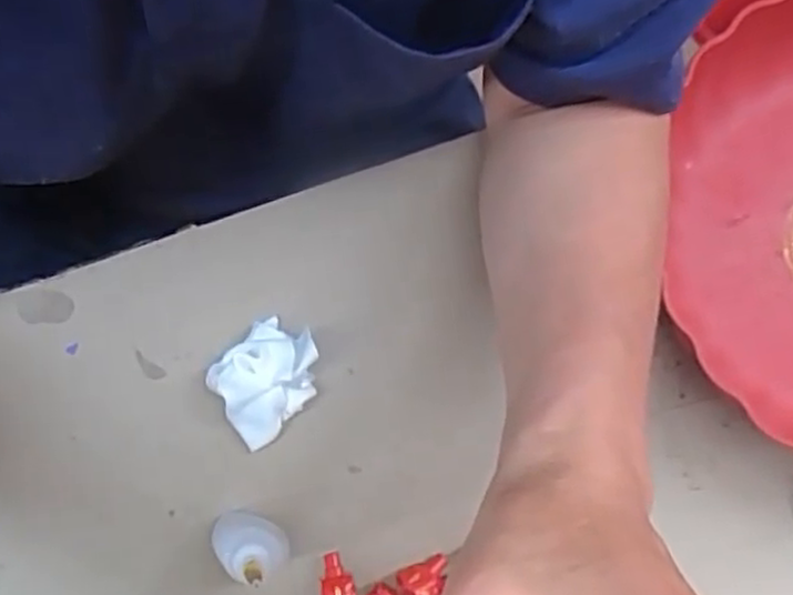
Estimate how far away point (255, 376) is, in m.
0.37
